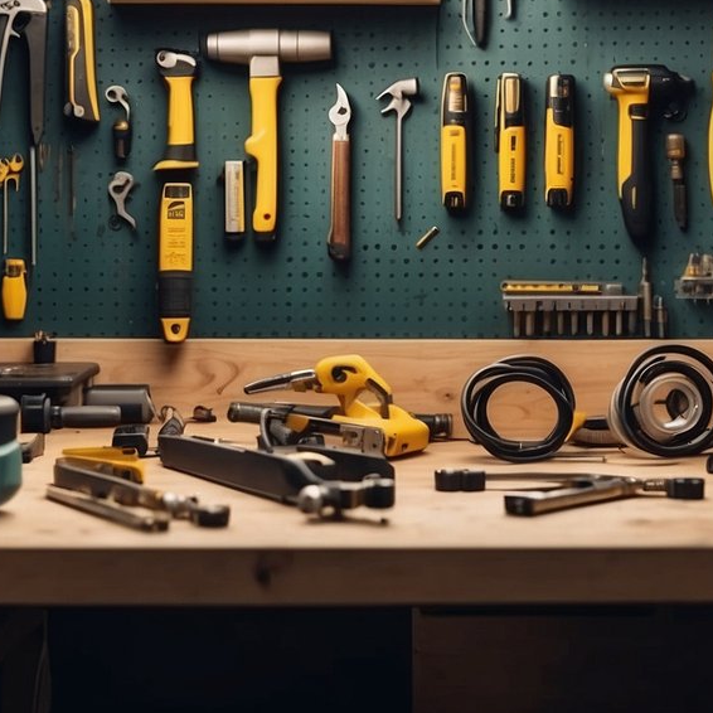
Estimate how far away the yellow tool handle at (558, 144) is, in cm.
270.3
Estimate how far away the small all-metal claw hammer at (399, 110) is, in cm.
273.8
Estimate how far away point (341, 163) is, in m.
2.721
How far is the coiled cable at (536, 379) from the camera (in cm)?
225.2
